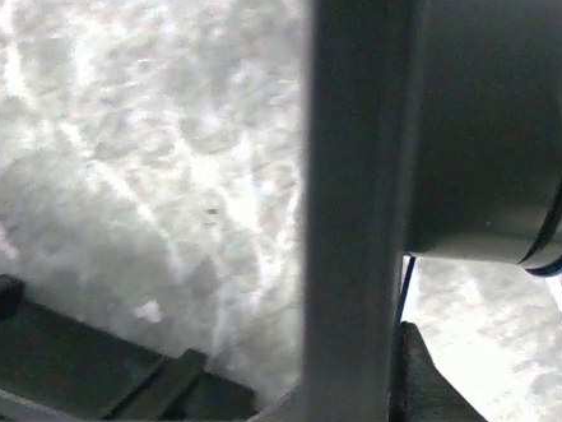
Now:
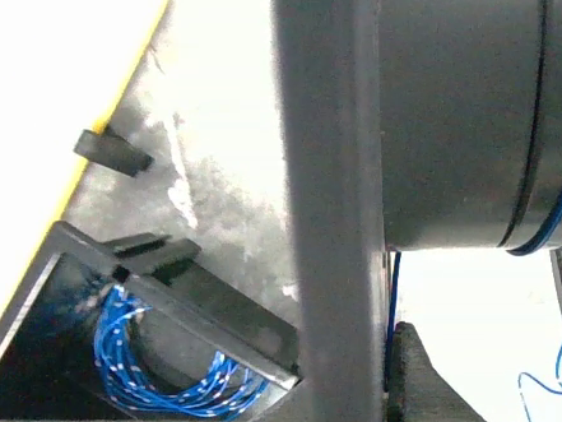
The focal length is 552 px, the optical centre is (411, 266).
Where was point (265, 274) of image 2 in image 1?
[110, 298]
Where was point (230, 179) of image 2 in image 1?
[39, 194]
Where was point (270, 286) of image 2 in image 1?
[120, 309]
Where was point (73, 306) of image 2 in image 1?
out of view
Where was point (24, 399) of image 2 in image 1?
out of view
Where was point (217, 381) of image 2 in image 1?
out of view
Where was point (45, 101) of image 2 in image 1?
out of view
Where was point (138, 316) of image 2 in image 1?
out of view
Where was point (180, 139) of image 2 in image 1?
out of view
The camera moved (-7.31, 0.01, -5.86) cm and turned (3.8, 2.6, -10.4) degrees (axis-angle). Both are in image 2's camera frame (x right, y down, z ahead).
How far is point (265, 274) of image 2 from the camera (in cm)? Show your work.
Match in image 1: (110, 298)
Lens distortion: small
Without the rotation = (110, 298) rotated by (-3.8, -2.6, 10.4) degrees = (72, 277)
Disparity in x = 72 - 265 = -193 px
Pixels from centre = 72 - 411 = -339 px
Depth = (focal length * move right - pixels from centre * move ahead) / disparity = (552 * (-7.31) - (-339) * (-5.86)) / (-193) = (-4035.12 - 1986.54) / (-193) = -6021.66 / (-193) = 31.2 cm
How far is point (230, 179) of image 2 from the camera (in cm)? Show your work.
Match in image 1: (39, 194)
Lens distortion: small
Without the rotation = (39, 194) rotated by (-3.8, -2.6, 10.4) degrees = (22, 160)
Disparity in x = 22 - 230 = -208 px
Pixels from centre = 22 - 411 = -389 px
Depth = (focal length * move right - pixels from centre * move ahead) / disparity = (552 * (-7.31) - (-389) * (-5.86)) / (-208) = (-4035.12 - 2279.54) / (-208) = -6314.66 / (-208) = 30.4 cm
